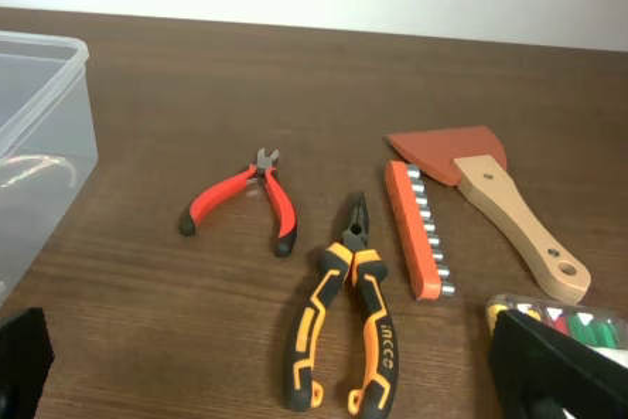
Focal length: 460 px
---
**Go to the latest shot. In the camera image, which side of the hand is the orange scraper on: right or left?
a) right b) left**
a) right

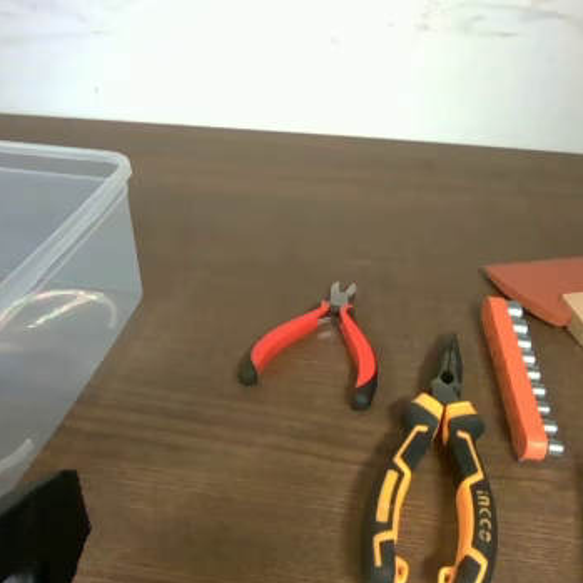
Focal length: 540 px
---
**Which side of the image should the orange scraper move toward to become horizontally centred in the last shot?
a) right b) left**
b) left

